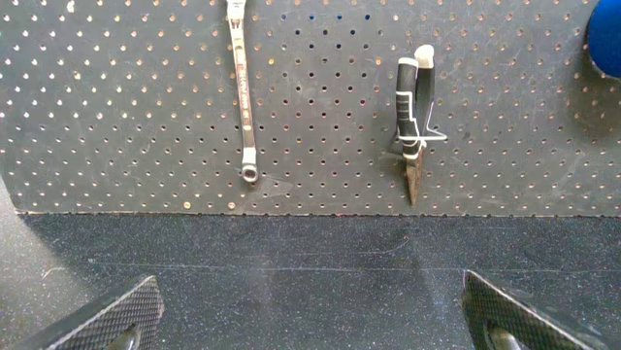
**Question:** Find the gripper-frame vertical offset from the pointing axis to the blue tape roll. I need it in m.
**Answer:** Up: 0.060 m

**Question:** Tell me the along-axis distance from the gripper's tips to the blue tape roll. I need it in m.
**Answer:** 0.253 m

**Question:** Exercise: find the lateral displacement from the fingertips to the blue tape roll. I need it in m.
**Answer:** Right: 0.250 m

